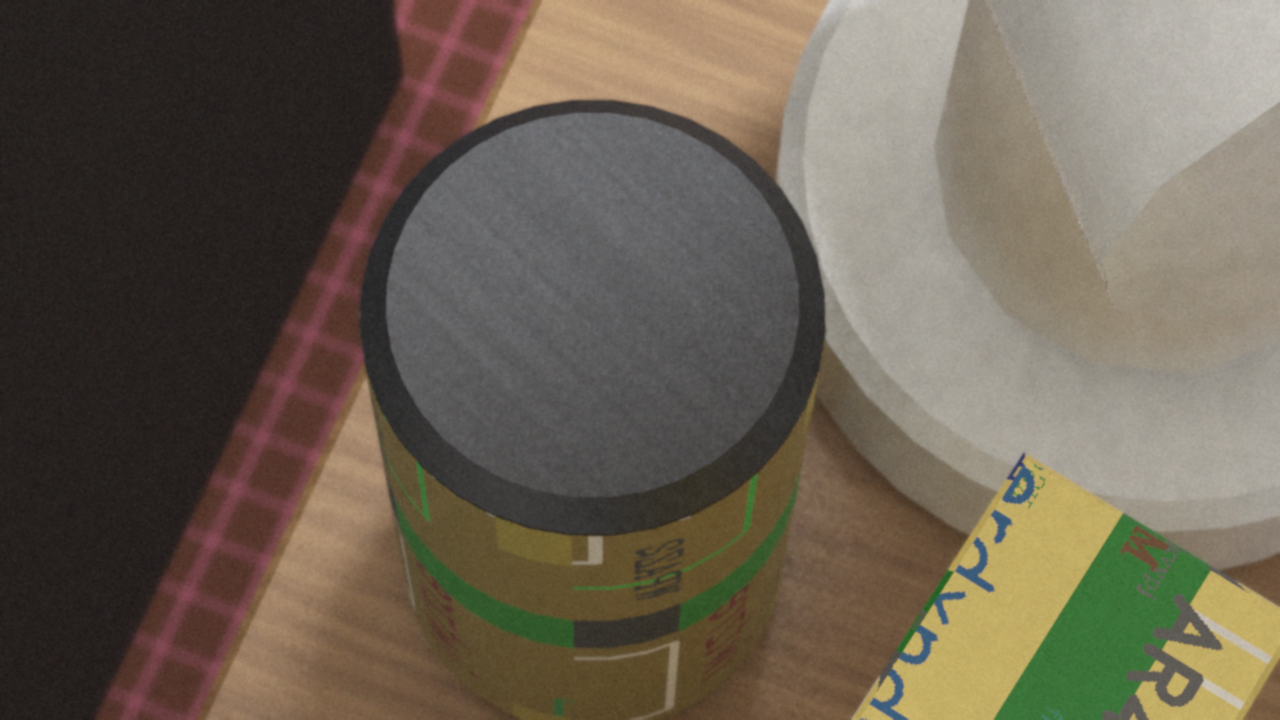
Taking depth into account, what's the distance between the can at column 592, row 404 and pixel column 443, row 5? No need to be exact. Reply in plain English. The distance is about 1.06 m.
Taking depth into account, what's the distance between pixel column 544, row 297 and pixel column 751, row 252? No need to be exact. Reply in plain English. The distance is about 0.03 m.
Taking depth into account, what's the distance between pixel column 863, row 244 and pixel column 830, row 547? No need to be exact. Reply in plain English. The distance is about 0.06 m.
